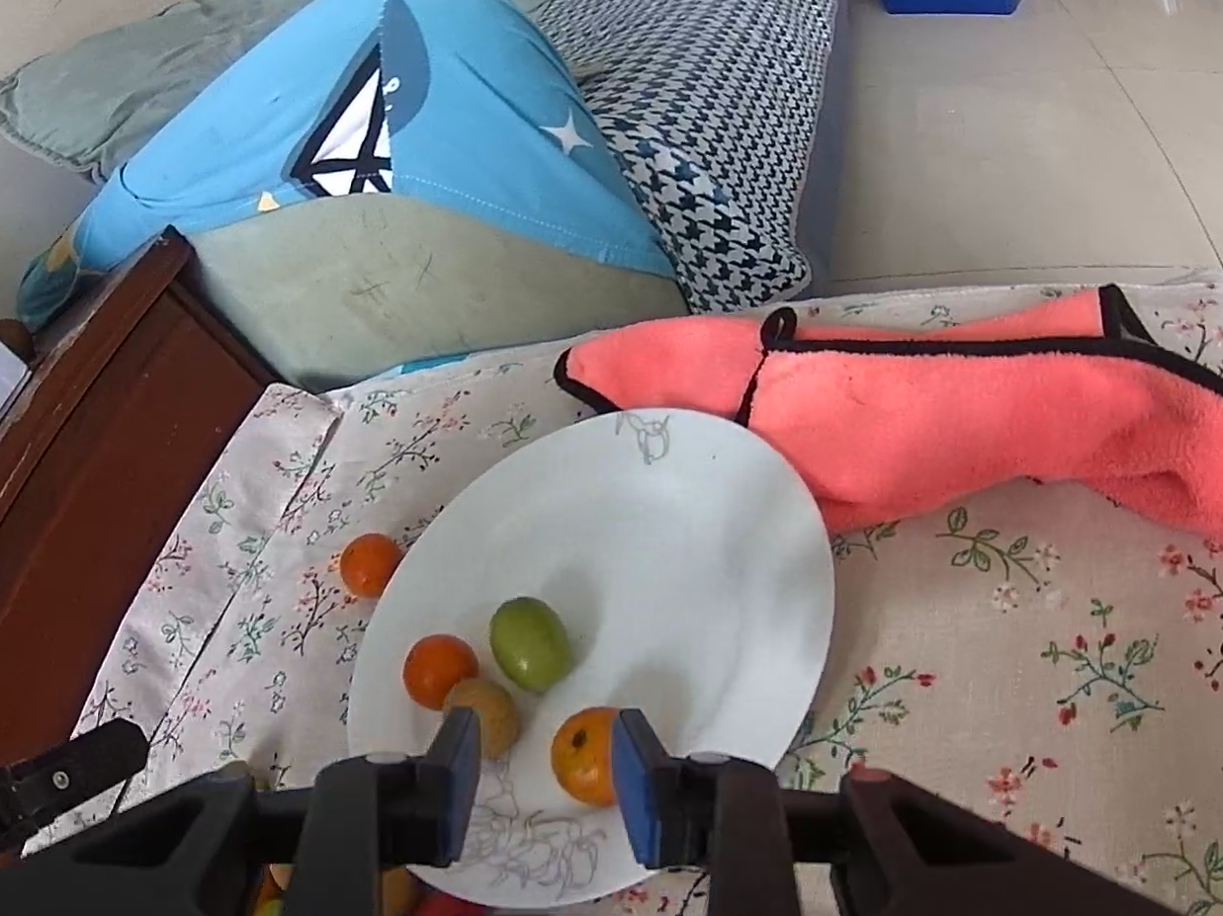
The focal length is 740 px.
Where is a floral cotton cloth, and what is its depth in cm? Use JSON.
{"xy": [1091, 679], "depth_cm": 17.1}
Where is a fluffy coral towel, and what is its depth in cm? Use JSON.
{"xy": [993, 411], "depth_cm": 19.5}
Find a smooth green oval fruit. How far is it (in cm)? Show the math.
Position in the image: (530, 641)
Opposite edges: (504, 603), (555, 684)
Size in pixels = √((555 − 504)² + (684 − 603)²) = 96 px
Physical size ≈ 3.4 cm
Distance from the camera = focal length × physical size ÷ size in pixels = 740 × 3.4 ÷ 96 = 26.2 cm
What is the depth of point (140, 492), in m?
0.449
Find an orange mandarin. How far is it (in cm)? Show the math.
Position in the image: (439, 671)
Opposite edges: (409, 694), (464, 642)
Size in pixels = √((464 − 409)² + (694 − 642)²) = 76 px
Physical size ≈ 2.9 cm
Distance from the camera = focal length × physical size ÷ size in pixels = 740 × 2.9 ÷ 76 = 28.2 cm
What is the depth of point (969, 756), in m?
0.182
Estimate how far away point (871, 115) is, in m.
0.977
